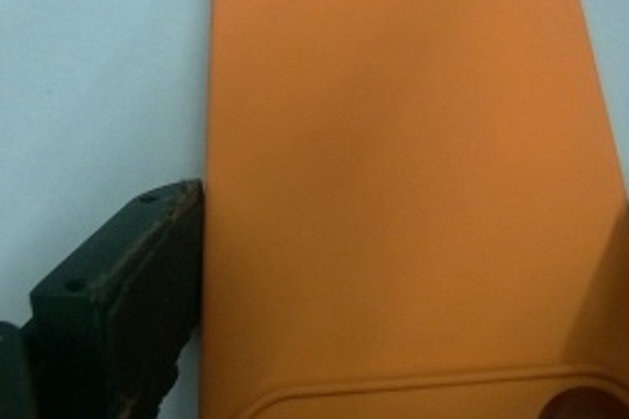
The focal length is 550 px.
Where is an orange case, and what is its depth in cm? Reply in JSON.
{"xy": [427, 299], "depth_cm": 7.9}
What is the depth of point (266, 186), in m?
0.086
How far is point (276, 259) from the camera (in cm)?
8.2
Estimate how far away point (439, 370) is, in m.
0.075
